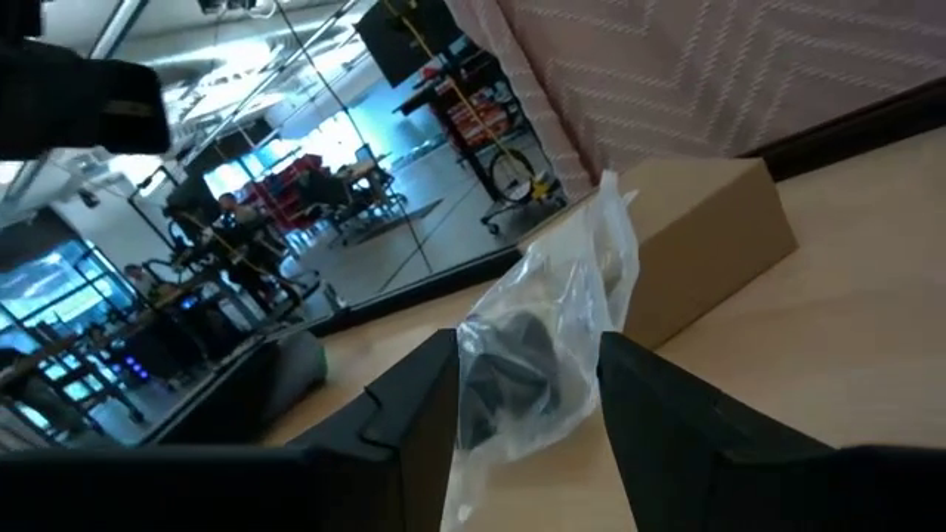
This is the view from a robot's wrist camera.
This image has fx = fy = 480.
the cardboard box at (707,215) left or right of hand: right
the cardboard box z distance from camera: 22 cm
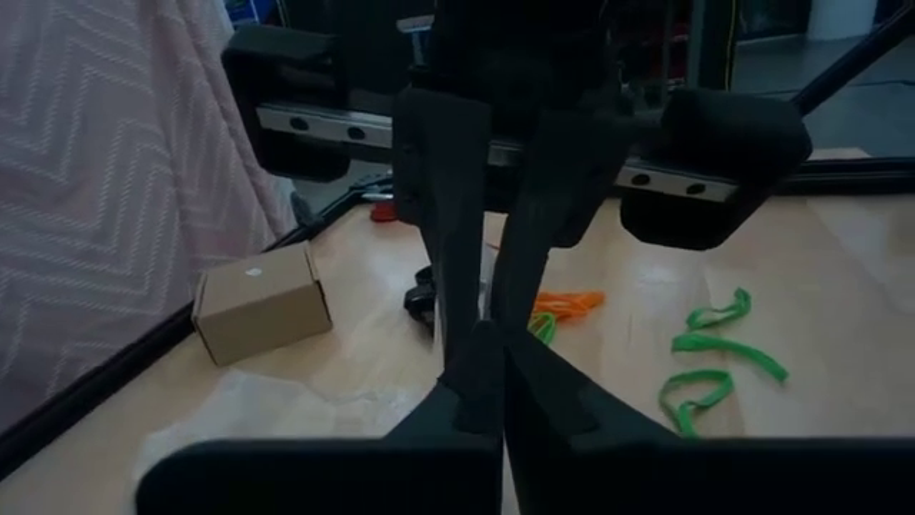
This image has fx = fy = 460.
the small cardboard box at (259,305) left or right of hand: left
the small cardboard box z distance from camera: 39 cm
